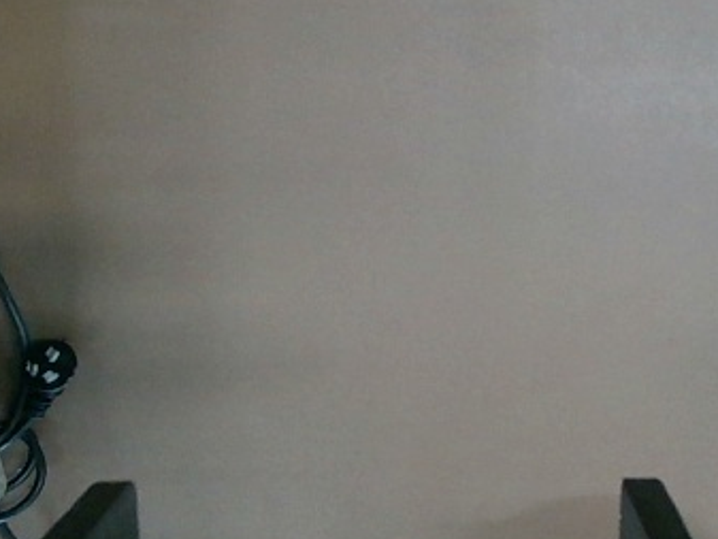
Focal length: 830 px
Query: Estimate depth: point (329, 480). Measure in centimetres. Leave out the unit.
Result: 63.5
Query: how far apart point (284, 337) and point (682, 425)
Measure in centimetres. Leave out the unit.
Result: 30.9
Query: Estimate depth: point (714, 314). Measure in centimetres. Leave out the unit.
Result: 60.1
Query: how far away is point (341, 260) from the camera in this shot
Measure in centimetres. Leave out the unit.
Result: 60.1
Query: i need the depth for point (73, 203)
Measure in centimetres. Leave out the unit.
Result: 59.8
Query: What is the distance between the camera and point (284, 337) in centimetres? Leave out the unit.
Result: 61.3
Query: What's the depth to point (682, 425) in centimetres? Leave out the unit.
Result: 61.9
